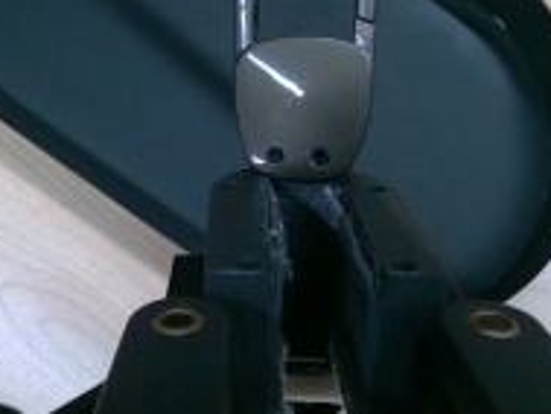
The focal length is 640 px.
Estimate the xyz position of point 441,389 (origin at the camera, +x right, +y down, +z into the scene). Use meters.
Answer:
(0.019, 0.021, 0.074)

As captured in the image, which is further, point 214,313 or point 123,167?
point 123,167

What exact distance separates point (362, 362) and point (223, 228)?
0.027 meters

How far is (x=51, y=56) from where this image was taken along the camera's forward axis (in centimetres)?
25.7

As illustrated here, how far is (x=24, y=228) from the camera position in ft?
0.816

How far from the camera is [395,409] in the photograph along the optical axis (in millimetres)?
82

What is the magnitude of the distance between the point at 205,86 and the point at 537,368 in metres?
0.209

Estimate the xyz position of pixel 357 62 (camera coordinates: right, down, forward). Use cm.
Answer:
(1.3, -2.4, 10.5)

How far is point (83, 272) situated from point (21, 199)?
0.128ft

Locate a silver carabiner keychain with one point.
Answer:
(304, 100)

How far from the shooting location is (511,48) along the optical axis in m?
0.260

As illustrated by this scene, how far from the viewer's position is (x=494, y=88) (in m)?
0.260

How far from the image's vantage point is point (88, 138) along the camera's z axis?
25.3 centimetres

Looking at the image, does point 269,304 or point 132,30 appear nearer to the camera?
point 269,304

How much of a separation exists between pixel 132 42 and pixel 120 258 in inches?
3.50

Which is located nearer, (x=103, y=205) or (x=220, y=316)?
(x=220, y=316)

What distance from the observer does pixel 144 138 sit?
0.833 ft

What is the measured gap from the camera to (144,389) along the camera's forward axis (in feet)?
0.203
